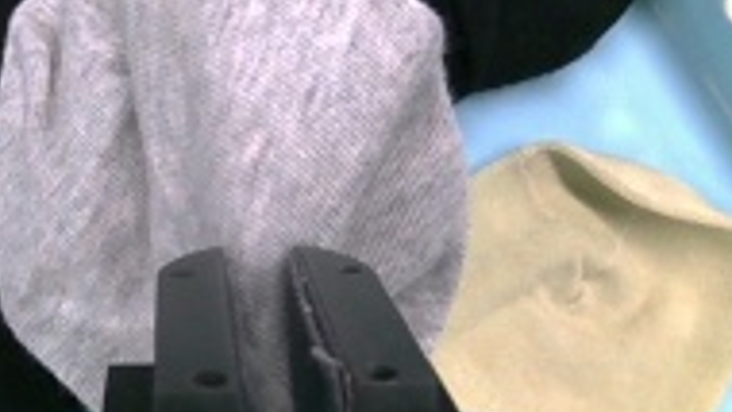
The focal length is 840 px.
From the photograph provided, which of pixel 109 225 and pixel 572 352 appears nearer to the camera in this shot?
pixel 109 225

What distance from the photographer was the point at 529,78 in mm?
214

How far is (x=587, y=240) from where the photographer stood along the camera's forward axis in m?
0.209

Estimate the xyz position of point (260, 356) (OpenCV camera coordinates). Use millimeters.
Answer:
(-13, 19, 102)

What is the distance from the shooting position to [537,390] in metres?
0.204

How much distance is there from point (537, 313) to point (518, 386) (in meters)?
0.018

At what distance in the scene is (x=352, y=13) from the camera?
123mm

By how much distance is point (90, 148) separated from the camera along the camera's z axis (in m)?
0.122

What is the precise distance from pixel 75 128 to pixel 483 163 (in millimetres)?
113

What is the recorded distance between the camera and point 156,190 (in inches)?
4.77

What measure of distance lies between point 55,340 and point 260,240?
45 millimetres

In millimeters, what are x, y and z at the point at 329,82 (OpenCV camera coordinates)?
(-5, -17, 118)

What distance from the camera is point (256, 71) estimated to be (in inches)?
4.53

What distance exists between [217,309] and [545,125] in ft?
0.465

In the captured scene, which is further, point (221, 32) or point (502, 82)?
point (502, 82)

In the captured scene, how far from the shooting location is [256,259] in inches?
4.27

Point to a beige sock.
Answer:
(602, 309)
